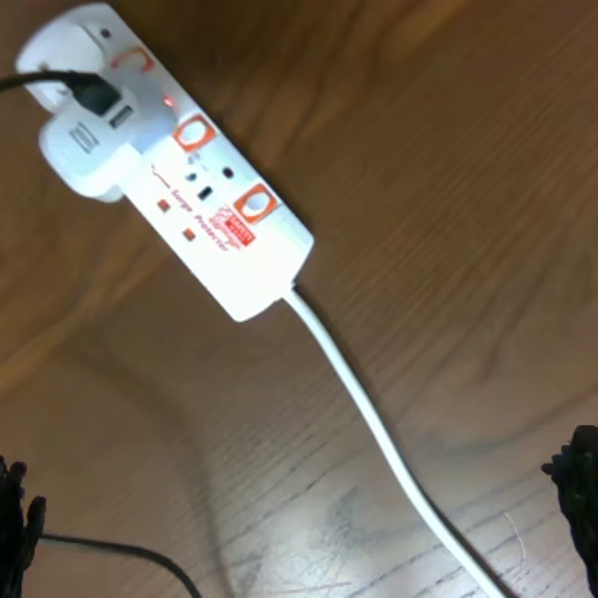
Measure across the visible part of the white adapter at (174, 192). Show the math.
Physical size ≈ 20.5 cm
Edges: (35, 35), (272, 301)
Size in pixels = √((272 - 35)² + (301 - 35)²) = 356 px
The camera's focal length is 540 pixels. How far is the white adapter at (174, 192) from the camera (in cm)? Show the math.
Depth = focal length × physical size / size in pixels = 540 × 20.5 / 356 = 31.1 cm
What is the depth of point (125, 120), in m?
0.274
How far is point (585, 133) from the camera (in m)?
0.312
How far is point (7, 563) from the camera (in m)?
0.092
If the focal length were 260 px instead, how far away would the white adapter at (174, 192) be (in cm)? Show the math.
Depth = focal length × physical size / size in pixels = 260 × 20.5 / 356 = 15.0 cm
